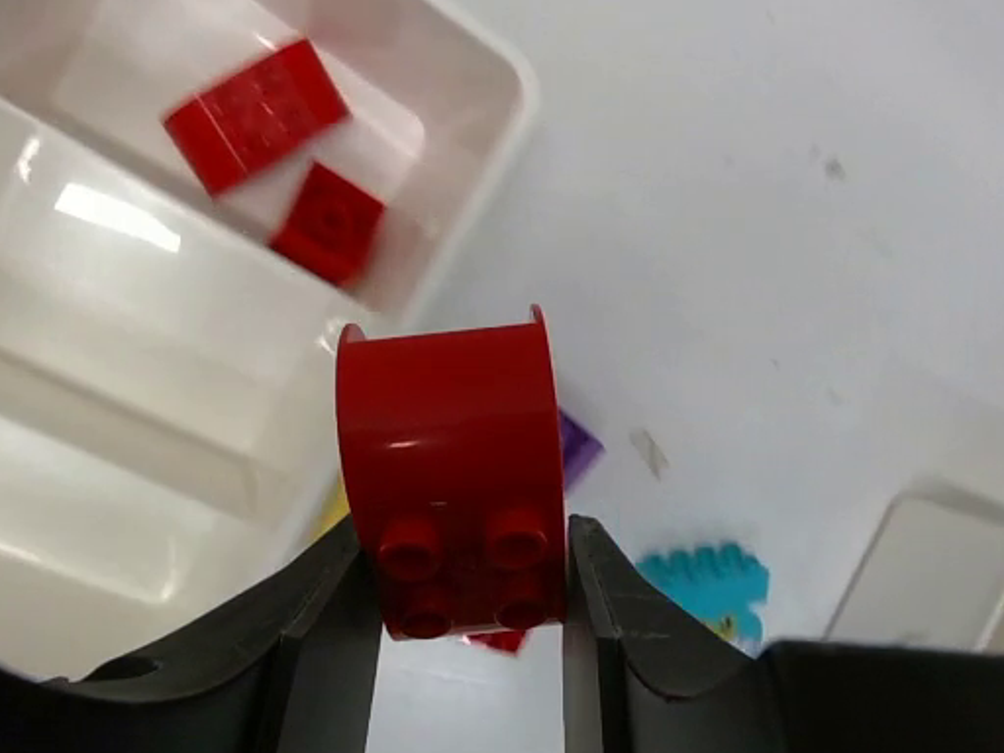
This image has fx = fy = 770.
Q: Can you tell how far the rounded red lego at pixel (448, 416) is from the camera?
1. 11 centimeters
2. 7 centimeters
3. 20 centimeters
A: 1
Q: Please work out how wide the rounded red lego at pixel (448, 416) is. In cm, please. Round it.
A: 3 centimeters
